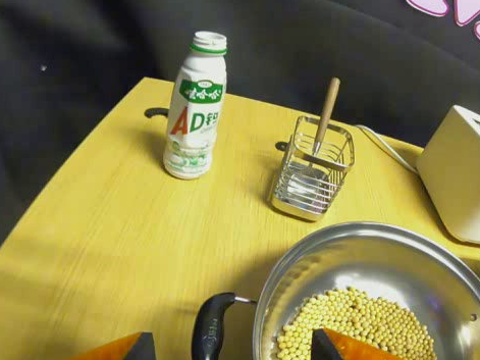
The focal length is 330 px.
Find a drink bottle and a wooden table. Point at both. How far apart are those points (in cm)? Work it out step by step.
Drink bottle: pixel (196, 106), depth ≈ 34.8 cm
Wooden table: pixel (111, 244), depth ≈ 30.5 cm
Gap across the image ≈ 18.4 cm
Depth gap = 34.8 - 30.5 = 4.3 cm
Straight-line distance = √(gap across the image² + depth gap²) = √(18.4² + 4.3²) = 18.9 cm
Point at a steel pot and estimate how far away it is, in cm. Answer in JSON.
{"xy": [386, 259], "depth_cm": 31.1}
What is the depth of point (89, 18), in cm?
53.8
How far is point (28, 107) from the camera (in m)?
0.60
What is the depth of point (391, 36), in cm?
55.7
